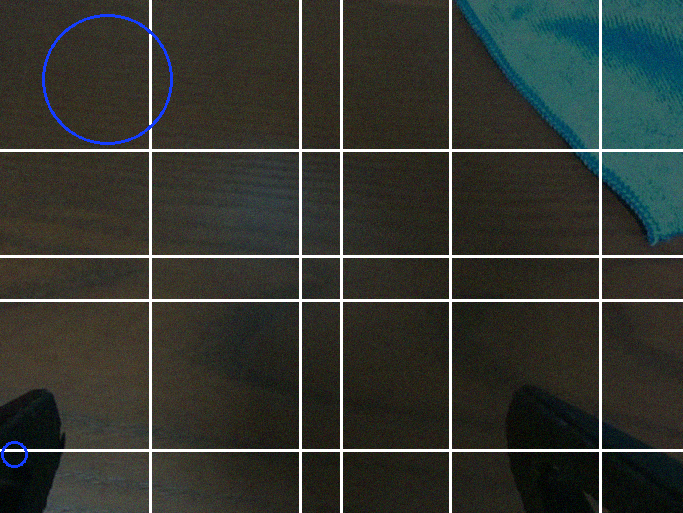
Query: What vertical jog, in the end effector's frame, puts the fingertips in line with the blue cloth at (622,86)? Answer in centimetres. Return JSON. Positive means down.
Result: {"down_cm": -5.1}
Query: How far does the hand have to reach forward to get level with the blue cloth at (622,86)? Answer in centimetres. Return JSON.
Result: {"answer_cm": 19.3}
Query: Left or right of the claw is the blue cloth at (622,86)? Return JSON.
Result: {"answer": "right"}
